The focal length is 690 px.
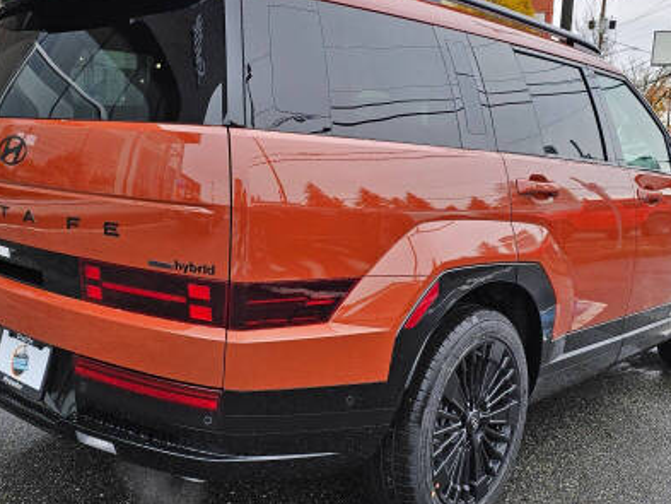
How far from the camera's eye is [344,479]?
9.05 ft

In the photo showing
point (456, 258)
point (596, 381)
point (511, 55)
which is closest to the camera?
point (456, 258)

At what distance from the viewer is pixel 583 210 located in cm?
286

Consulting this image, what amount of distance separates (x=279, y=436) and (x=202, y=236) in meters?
0.60

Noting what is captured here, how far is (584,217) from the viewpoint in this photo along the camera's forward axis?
2.86 meters

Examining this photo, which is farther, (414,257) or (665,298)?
(665,298)

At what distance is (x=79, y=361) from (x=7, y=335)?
41 centimetres

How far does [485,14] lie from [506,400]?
1.61 m

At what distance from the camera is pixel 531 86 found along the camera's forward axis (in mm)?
2841

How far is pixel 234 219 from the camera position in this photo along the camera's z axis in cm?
171

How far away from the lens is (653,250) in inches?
135

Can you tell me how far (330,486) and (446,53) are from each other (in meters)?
1.67

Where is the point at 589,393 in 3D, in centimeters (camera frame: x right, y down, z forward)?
(143, 79, 398)

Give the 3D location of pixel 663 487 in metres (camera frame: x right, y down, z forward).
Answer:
(1.31, 0.94, 2.85)

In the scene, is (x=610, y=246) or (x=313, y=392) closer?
(x=313, y=392)

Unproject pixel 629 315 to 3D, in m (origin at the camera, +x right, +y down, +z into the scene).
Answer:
(1.38, 0.30, 3.33)

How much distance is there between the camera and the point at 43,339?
6.74 feet

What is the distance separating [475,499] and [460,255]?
91 cm

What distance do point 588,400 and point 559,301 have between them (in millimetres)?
1386

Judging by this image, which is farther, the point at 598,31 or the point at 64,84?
the point at 598,31

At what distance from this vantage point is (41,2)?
225 centimetres

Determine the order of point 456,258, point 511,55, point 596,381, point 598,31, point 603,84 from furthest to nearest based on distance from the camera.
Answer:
1. point 598,31
2. point 596,381
3. point 603,84
4. point 511,55
5. point 456,258

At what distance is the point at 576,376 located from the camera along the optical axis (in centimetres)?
306
